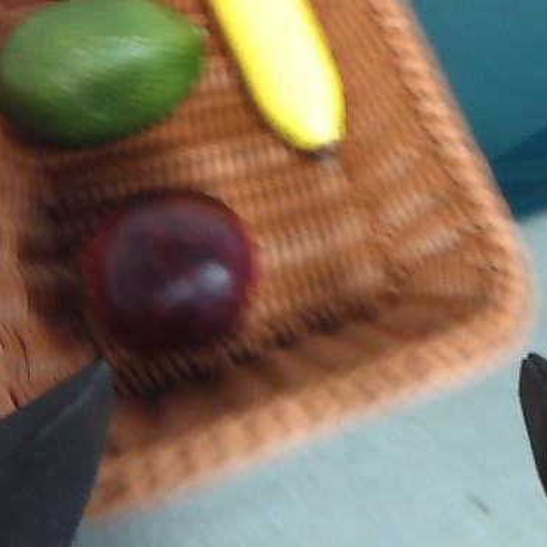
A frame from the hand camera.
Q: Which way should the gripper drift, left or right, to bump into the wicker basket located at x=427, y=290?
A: right
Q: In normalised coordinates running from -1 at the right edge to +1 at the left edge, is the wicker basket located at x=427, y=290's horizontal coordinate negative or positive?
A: negative
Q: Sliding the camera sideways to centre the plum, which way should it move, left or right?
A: left
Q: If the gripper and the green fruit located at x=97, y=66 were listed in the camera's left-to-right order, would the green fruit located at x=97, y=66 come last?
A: no
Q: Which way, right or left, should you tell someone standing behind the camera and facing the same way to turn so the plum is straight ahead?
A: left
